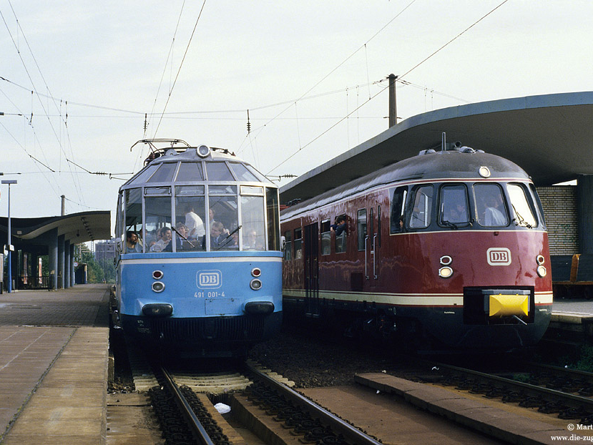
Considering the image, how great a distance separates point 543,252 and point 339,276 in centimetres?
450

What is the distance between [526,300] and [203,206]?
4926mm

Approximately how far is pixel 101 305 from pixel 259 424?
18.5 metres

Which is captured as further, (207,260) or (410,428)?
(207,260)

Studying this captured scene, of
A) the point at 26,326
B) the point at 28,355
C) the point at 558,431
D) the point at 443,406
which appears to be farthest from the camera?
the point at 26,326

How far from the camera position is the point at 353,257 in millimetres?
13538

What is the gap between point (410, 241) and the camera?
11.0 metres

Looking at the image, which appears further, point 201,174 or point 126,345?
point 126,345

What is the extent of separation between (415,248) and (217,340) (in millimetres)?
3200

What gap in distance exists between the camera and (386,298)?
11714 mm

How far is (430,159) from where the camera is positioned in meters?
11.5

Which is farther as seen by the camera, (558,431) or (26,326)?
(26,326)

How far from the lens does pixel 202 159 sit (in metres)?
11.9

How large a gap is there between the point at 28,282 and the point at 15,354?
50982 millimetres

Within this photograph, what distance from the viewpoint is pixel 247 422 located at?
8.56 meters

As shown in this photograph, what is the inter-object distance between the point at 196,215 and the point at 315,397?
354cm

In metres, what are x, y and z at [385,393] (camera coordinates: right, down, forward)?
(1.12, 2.13, 9.34)

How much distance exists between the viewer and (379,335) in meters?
13.1

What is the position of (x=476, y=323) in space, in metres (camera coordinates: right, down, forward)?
(2.54, 1.42, 10.52)

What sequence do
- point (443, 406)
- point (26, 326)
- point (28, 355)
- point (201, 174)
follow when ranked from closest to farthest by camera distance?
point (443, 406)
point (28, 355)
point (201, 174)
point (26, 326)

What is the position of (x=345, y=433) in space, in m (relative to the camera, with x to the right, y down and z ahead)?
(0.46, 1.98, 7.00)

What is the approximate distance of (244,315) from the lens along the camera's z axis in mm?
11000

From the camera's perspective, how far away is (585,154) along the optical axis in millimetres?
23419
